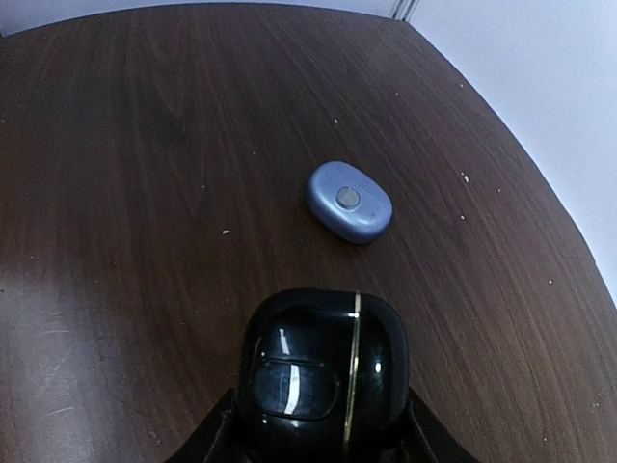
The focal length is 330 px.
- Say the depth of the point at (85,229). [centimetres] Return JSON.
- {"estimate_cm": 17.4}
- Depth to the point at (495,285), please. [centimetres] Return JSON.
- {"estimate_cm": 24.2}
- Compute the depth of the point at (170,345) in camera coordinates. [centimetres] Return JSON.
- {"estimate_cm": 15.8}
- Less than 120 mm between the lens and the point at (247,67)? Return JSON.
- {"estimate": false}
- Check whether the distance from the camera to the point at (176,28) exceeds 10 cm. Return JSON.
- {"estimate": true}
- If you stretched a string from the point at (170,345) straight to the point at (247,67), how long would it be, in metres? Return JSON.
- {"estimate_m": 0.269}
